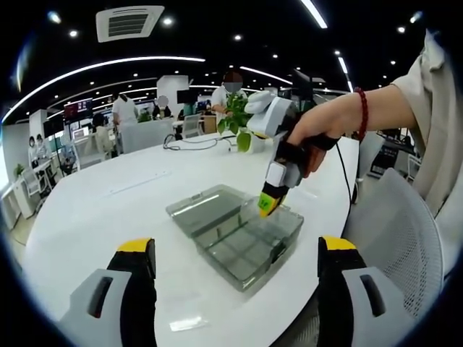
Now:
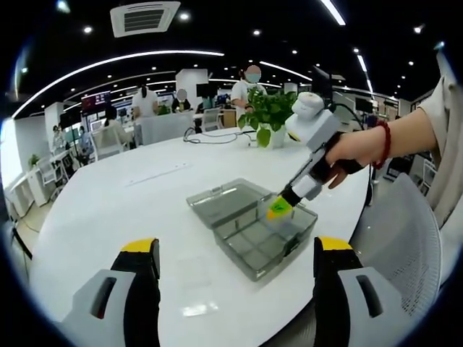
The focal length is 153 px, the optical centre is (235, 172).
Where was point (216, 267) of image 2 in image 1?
[200, 278]
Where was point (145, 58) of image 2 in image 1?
[127, 65]
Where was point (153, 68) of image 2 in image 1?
[135, 74]
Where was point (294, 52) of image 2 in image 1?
[275, 56]
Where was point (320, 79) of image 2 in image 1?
[301, 83]
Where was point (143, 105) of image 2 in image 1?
[124, 113]
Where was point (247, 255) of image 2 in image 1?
[232, 265]
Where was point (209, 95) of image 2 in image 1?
[189, 101]
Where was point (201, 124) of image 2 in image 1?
[182, 131]
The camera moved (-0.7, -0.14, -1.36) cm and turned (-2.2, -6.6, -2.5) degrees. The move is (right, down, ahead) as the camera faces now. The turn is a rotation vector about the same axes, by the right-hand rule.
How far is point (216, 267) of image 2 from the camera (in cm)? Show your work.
Match in image 1: (200, 278)
Lens distortion: too large to triangulate
Depth ≈ 20.9 cm
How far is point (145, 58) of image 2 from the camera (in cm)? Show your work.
Match in image 1: (127, 65)
Lens distortion: too large to triangulate
Depth ≈ 307.8 cm
